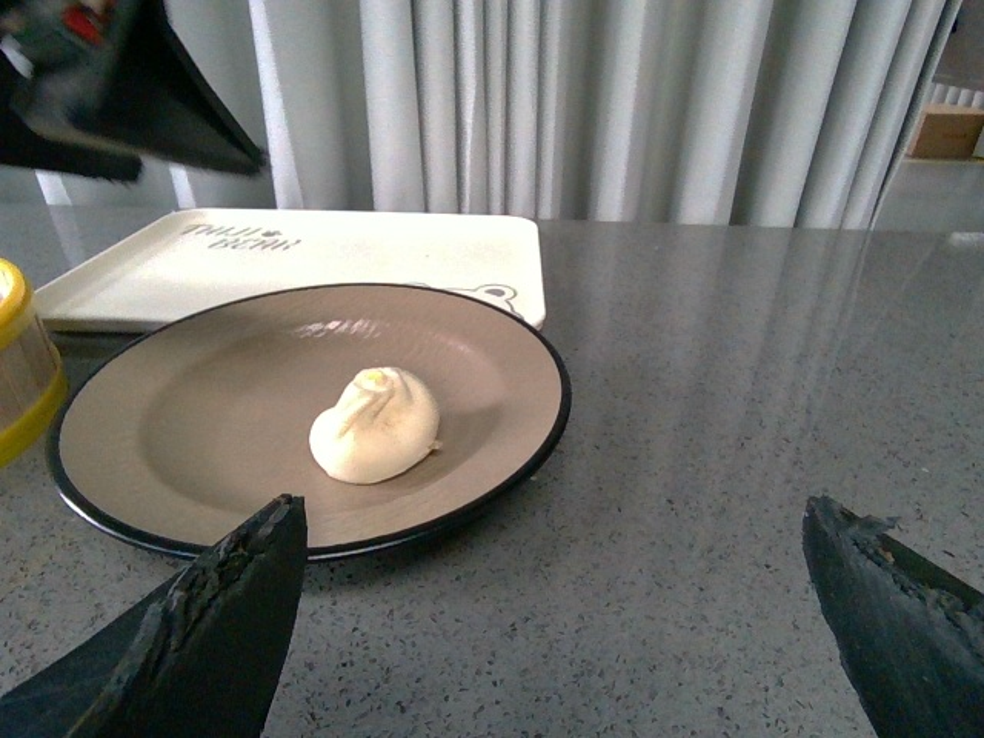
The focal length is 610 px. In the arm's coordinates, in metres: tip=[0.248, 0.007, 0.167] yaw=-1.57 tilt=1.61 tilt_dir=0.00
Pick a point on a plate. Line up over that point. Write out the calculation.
Plate: pixel (182, 437)
Where the gripper would land: below the picture
Error right in the picture: about -0.154 m
Error up in the picture: about 0.159 m
Picture right, in the arm's axes = (cos(yaw), sin(yaw)) = (cos(-1.57), sin(-1.57)) = (0.001, -1.000)
Picture up, in the arm's axes = (-sin(yaw), cos(yaw)) = (1.000, 0.001)
Move = error right * picture right + error up * picture up = -0.154 * (0.001, -1.000) + 0.159 * (1.000, 0.001) = (0.159, 0.154) m
New position = tip + move = (0.248, 0.007) + (0.159, 0.154) = (0.407, 0.161) m
Length of the move = sqrt(0.159^2 + 0.154^2) = 0.221 m
Lined up already (within 0.02 m)? 0.221 >= 0.02, so no
